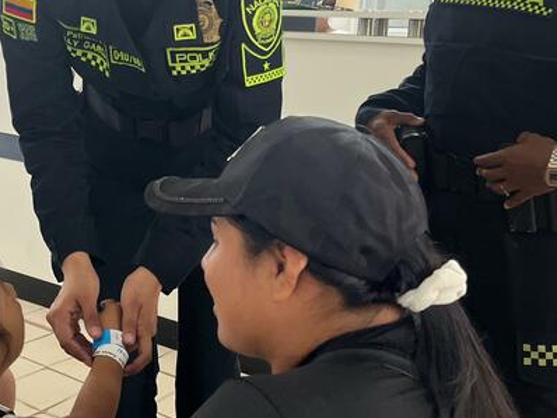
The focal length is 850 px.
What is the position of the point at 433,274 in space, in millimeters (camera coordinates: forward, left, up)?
(837, -147, -62)

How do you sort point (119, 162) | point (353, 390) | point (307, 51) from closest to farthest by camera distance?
point (353, 390) → point (119, 162) → point (307, 51)

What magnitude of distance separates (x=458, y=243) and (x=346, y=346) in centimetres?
66

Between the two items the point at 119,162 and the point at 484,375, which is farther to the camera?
the point at 119,162

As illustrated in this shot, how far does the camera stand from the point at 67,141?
1443 millimetres

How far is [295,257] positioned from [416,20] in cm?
185

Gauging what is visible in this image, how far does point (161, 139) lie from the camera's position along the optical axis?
1.43 metres

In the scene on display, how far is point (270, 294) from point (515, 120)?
0.69m

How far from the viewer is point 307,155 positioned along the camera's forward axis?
0.82m

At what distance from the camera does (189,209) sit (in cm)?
92

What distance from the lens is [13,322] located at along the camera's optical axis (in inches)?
47.4

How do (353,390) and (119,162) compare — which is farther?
(119,162)

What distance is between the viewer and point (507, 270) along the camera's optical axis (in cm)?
137

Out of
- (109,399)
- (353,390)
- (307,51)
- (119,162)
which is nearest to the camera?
(353,390)

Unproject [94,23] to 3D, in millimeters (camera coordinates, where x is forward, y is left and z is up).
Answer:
(1339, 296, 300)

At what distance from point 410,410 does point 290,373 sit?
108mm

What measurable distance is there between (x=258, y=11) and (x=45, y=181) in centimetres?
46

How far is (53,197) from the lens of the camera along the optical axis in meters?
1.42

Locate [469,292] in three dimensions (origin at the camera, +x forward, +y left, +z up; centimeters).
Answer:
(142, -31, -13)

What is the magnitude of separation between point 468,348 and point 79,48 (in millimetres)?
858

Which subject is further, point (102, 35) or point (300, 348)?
point (102, 35)

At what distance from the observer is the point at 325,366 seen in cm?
76

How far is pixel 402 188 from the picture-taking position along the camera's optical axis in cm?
84
